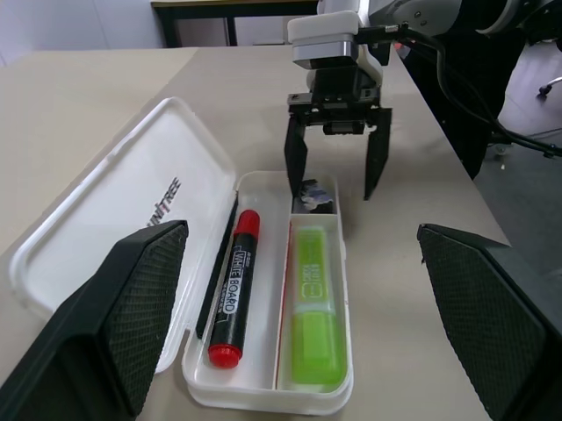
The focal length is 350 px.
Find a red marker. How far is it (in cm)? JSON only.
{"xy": [229, 329], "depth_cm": 18.5}
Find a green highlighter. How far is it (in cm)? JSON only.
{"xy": [317, 353], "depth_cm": 17.4}
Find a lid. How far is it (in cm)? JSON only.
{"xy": [169, 171], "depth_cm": 21.3}
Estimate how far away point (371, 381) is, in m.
0.168
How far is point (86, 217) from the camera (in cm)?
15.5
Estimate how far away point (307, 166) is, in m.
0.319
